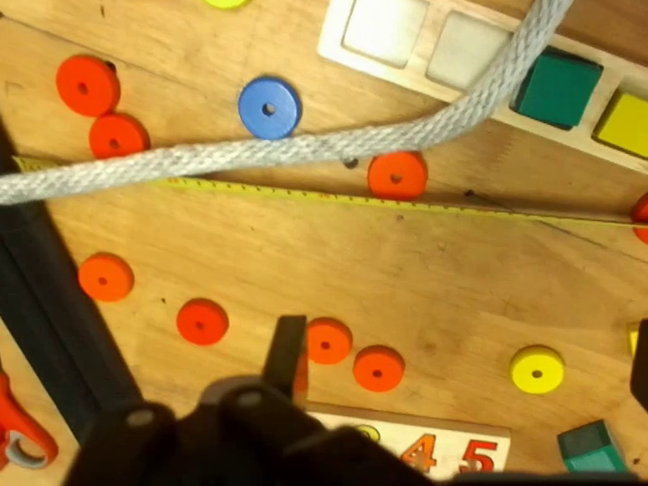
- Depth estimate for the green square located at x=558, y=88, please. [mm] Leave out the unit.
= 327
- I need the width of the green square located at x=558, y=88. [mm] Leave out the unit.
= 36
